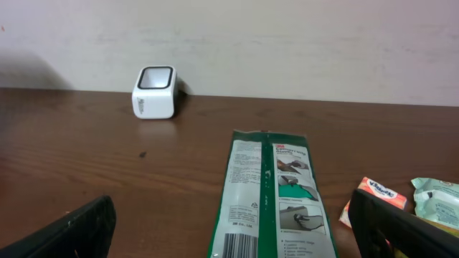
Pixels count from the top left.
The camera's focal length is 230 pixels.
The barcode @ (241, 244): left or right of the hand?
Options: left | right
right
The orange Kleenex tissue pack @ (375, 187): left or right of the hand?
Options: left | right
right
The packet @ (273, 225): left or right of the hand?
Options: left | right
right
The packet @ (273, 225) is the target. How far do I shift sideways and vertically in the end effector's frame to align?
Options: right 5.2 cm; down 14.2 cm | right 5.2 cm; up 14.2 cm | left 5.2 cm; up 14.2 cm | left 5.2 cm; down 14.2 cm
right 5.2 cm; down 14.2 cm
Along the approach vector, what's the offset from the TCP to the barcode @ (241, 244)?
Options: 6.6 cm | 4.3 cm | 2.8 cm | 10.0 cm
10.0 cm
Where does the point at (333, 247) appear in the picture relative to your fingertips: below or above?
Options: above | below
below
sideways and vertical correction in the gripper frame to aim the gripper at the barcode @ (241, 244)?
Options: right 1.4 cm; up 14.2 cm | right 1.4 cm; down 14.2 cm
right 1.4 cm; down 14.2 cm
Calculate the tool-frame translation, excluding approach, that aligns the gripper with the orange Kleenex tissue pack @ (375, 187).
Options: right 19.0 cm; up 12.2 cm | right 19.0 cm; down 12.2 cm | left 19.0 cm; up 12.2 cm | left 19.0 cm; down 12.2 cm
right 19.0 cm; down 12.2 cm
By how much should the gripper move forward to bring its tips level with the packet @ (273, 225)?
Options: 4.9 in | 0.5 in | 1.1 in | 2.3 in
4.9 in
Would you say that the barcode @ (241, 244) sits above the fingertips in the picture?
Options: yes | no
no
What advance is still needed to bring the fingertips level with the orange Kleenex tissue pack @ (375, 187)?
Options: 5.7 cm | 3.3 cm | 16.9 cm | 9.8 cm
16.9 cm
